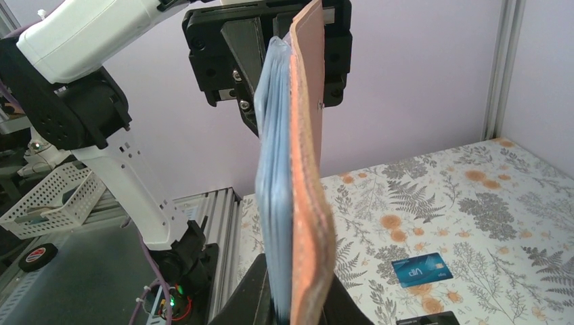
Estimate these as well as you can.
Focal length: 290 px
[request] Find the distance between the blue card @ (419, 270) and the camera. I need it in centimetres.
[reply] Roughly 50 cm.
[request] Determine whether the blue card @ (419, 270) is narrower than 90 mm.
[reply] yes
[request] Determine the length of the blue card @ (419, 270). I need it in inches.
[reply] Best guess, 3 in.
